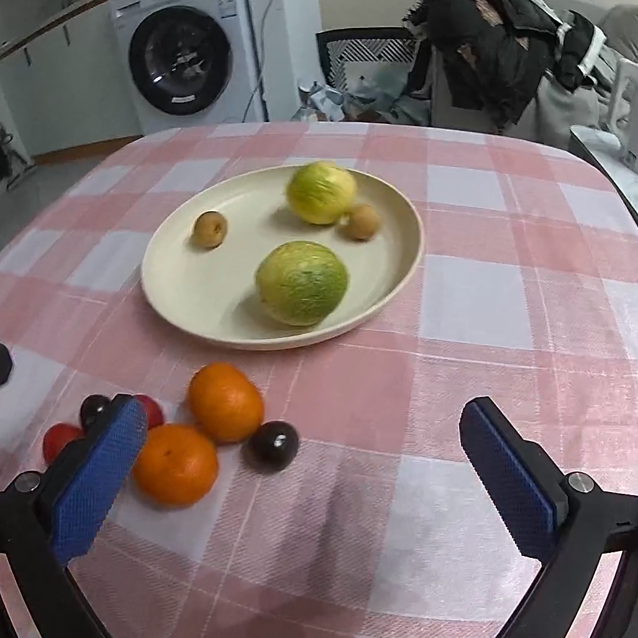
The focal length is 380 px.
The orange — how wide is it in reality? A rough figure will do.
Best guess: 38mm.
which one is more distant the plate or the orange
My answer is the plate.
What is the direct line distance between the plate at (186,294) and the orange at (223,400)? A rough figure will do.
Looks like 118mm.
